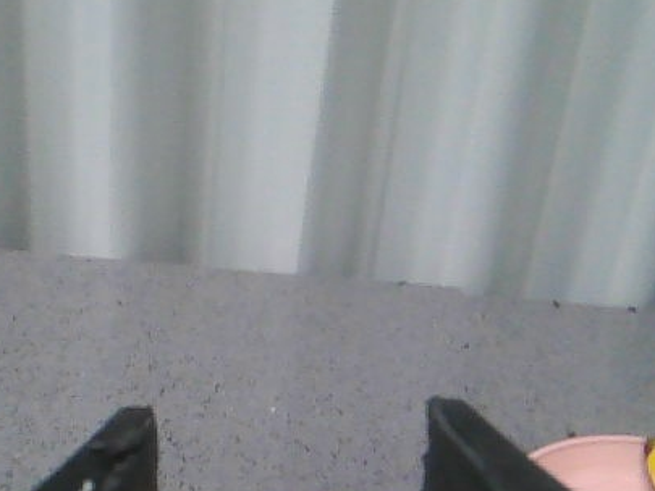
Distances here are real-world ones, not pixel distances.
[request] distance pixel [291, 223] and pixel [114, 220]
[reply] My estimate is 147 millimeters.
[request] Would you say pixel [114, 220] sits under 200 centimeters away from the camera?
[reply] Yes
